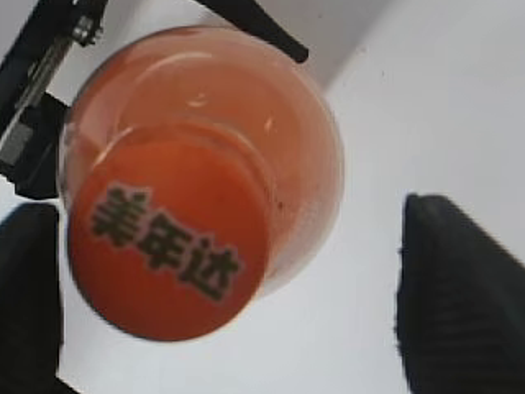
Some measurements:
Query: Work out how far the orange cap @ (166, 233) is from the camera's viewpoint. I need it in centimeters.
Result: roughly 10.7 centimeters
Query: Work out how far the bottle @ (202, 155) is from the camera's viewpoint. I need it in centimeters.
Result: roughly 10.8 centimeters
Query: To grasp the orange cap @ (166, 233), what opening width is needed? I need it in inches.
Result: roughly 1.1 inches
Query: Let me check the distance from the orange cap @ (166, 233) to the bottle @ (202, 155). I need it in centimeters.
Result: roughly 1.1 centimeters
